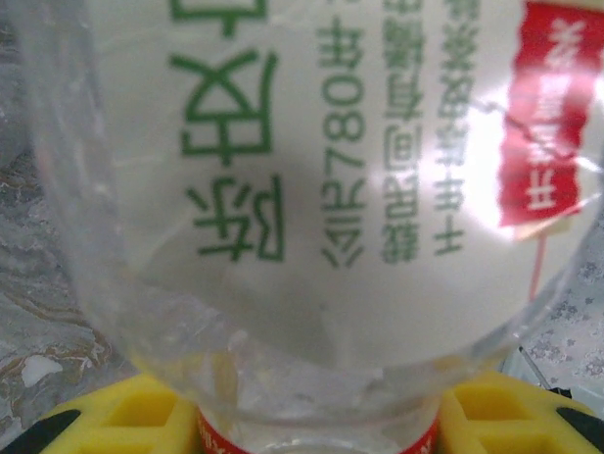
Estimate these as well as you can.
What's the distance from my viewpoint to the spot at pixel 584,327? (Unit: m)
around 0.651 m
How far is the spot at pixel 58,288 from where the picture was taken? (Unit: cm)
around 28.0 cm
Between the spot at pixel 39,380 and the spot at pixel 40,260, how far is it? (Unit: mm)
around 85 mm
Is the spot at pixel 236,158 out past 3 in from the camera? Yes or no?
no
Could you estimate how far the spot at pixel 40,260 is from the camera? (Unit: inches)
around 11.1 in
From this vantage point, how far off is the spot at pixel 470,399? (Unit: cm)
around 6.6 cm
